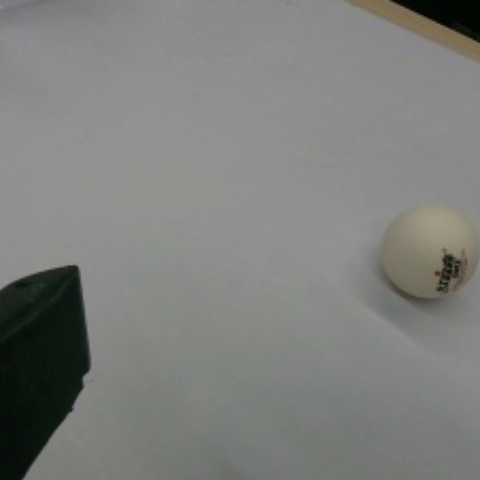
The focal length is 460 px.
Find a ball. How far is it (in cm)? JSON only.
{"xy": [430, 251], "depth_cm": 18.0}
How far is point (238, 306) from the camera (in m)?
0.19
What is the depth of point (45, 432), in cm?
7.3
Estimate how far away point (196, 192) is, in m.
0.23
